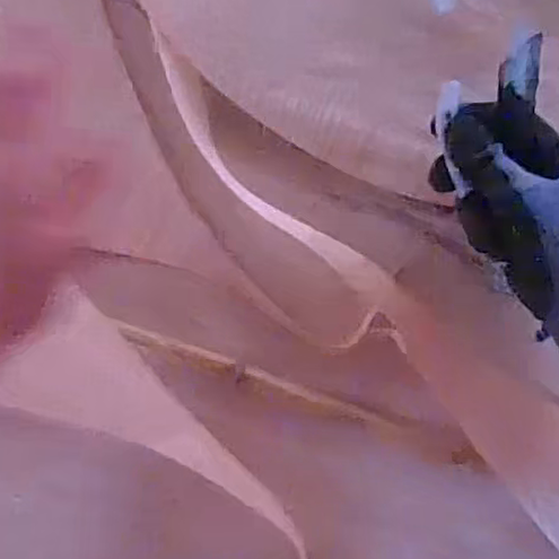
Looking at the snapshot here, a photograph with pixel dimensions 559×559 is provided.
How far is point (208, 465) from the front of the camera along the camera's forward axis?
44.2cm

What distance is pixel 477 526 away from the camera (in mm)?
495

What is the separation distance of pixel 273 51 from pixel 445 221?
0.16m

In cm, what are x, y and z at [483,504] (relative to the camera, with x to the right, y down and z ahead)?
(13.7, 15.0, 48.9)

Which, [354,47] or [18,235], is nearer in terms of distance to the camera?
[18,235]

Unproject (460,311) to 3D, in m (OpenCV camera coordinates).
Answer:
(0.118, 0.020, 0.470)

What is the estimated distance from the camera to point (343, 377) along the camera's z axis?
473mm

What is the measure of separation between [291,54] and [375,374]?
21.3 centimetres

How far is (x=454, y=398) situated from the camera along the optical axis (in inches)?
18.65

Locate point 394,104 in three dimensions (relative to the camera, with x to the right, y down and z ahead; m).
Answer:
(0.076, -0.116, 0.469)

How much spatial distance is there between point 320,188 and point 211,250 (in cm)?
8.1

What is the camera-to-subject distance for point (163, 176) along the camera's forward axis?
1.483 ft

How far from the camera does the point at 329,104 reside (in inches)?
18.25

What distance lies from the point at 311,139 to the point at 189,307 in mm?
133

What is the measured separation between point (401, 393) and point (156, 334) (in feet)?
0.53

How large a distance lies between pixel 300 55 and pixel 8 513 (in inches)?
13.28

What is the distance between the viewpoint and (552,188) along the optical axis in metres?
0.39

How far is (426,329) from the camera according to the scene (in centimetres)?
47.1

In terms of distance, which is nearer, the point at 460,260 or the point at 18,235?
the point at 18,235

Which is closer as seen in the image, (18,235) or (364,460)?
(18,235)

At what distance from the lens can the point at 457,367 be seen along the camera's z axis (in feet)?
1.55
